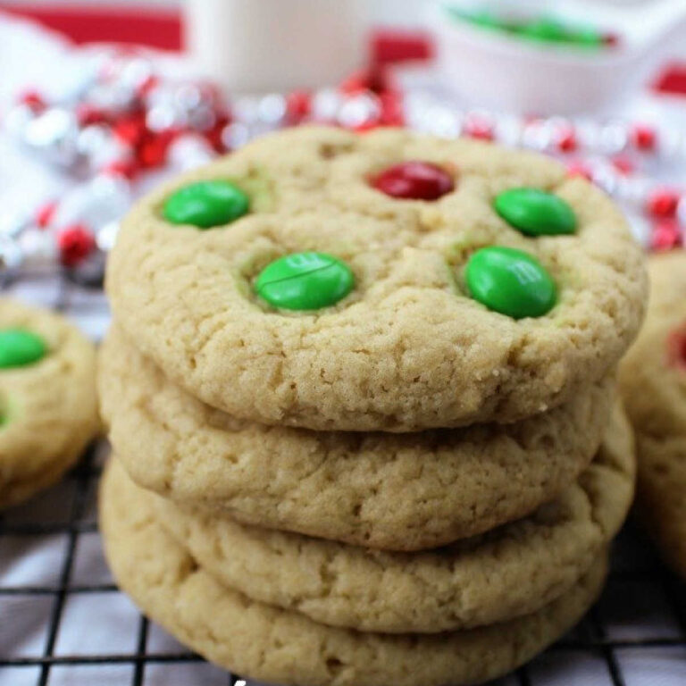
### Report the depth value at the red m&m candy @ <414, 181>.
Approx. 0.225 m

